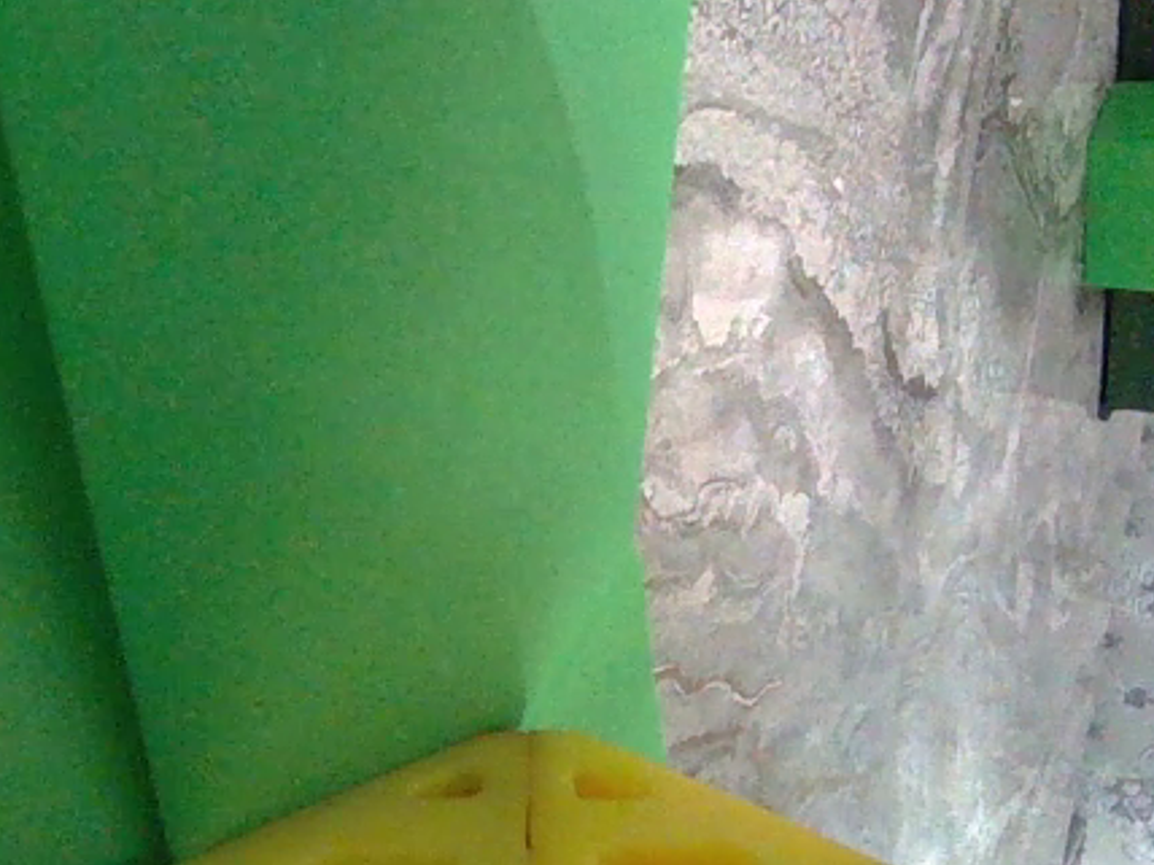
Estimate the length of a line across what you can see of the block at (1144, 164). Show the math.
Physical size ≈ 5.7 cm
Edges: (1133, 292), (1152, 83)
Apparent size = sqrt((1152 - 1133)^2 + (292 - 83)^2) = 210 px
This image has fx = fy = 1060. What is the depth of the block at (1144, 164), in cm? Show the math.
Depth = focal length * physical size / apparent size = 1060 * 5.7 / 210 = 28.8 cm
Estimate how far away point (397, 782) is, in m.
0.08
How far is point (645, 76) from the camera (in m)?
0.10
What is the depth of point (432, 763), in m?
0.08
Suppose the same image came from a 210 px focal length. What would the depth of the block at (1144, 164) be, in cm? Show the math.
Depth = focal length * physical size / apparent size = 210 * 5.7 / 210 = 5.7 cm
